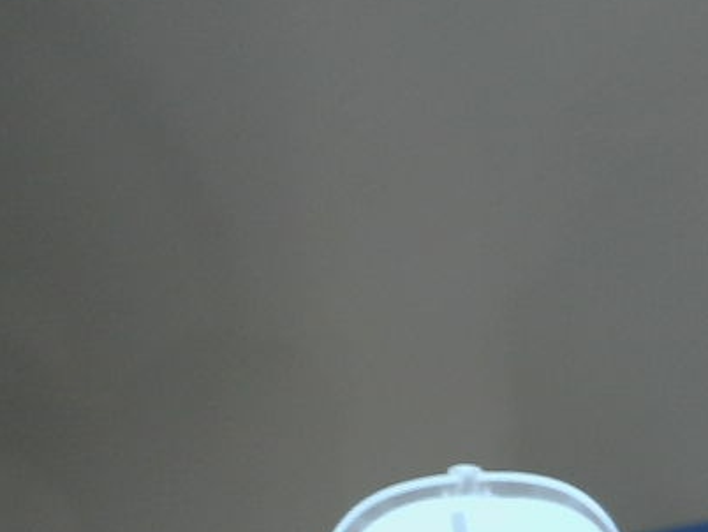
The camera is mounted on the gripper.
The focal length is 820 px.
Tell me if the spot at (511, 51) is nearer to the camera than 21 cm.
Answer: No
how far the spot at (73, 27) from the spot at (168, 231)
Answer: My estimate is 6.6 cm.
Range to the spot at (407, 34)?
Answer: 25.6 cm from the camera.
